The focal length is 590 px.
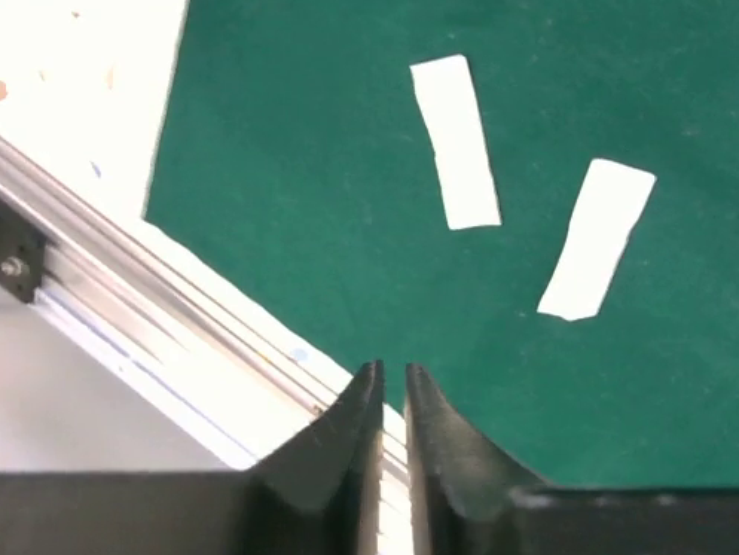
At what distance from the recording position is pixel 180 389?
41.8 cm

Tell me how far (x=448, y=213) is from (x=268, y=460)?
0.189 m

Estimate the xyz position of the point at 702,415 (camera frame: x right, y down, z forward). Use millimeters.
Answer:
(145, 60, 243)

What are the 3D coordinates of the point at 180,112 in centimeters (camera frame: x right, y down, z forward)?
(-9.7, -8.5, 31.0)

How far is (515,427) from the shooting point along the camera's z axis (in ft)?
0.956

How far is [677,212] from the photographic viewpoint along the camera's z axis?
0.708 ft

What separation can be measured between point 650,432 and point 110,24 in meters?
0.333

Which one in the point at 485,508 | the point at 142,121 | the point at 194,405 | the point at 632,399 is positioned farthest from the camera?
the point at 194,405

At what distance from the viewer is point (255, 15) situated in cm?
26.6

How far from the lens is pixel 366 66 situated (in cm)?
25.0

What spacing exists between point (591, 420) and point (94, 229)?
1.058 ft

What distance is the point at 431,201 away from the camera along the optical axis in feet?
0.862

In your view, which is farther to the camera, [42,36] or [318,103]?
[42,36]

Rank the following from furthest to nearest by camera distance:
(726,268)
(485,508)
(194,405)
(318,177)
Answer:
(194,405) → (318,177) → (726,268) → (485,508)

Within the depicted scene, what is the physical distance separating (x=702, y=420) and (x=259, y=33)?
0.260 m

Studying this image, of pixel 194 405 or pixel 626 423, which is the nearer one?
pixel 626 423

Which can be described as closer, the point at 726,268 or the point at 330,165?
the point at 726,268

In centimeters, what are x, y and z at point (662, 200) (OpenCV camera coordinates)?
(11.1, -2.9, 21.7)

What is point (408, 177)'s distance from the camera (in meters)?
0.263

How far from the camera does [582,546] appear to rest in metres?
0.036

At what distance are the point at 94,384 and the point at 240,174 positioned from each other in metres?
0.259

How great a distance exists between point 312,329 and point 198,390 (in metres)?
0.128

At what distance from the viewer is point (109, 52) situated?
1.043 feet
